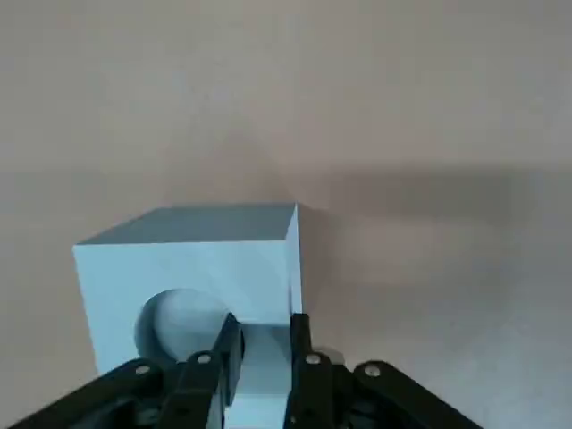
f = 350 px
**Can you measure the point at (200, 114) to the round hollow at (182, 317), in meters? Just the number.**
0.117

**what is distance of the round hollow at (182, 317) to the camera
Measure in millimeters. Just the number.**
155

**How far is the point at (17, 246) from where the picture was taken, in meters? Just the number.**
0.237

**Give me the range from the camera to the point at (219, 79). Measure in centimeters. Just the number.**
19.9

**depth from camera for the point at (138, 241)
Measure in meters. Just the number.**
0.143

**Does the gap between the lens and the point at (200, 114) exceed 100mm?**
Yep.

